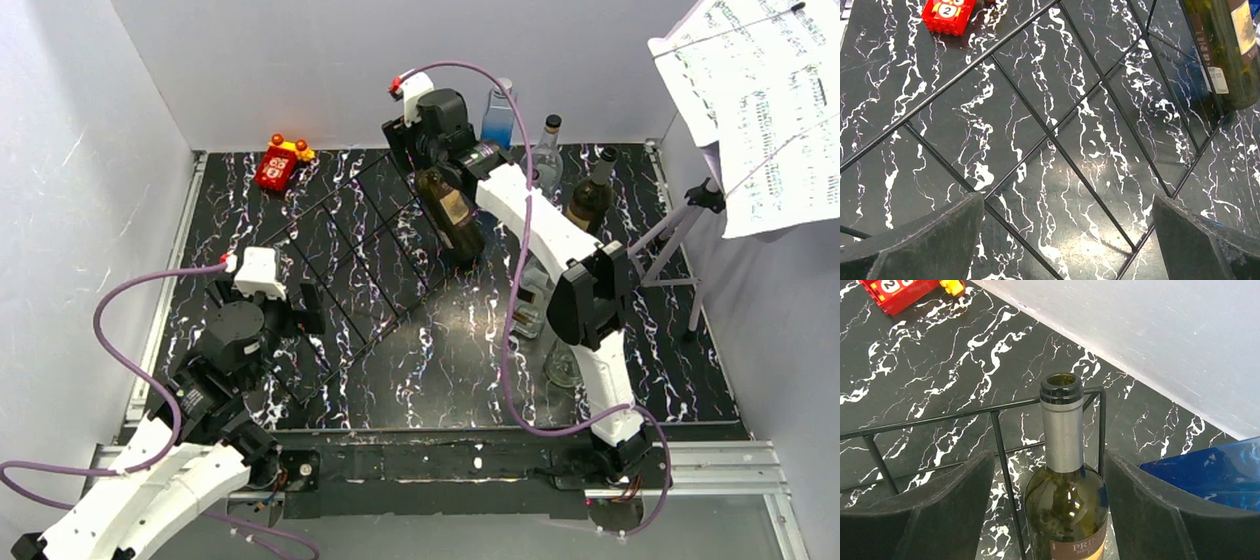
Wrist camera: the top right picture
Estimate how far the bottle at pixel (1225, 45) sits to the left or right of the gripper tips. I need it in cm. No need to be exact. About 20 cm right, I think.
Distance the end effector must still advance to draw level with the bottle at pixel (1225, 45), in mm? About 283 mm, forward only.
